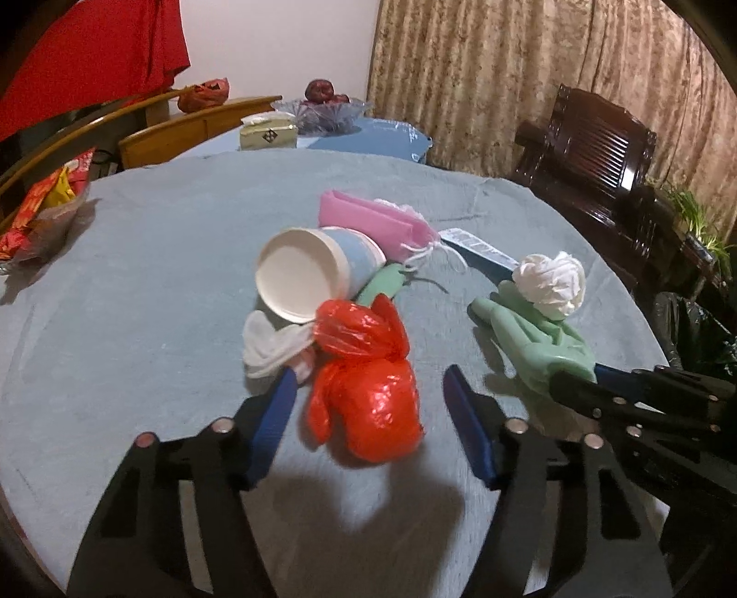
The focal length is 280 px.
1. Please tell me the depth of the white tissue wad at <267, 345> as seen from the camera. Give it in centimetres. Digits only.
13.2
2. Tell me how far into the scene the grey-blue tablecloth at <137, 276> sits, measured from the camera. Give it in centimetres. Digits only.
20.8
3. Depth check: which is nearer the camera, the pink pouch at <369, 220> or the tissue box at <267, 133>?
pink pouch
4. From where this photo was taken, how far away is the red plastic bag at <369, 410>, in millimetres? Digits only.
105
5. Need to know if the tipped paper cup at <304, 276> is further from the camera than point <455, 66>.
no
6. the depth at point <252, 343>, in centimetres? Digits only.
13.2
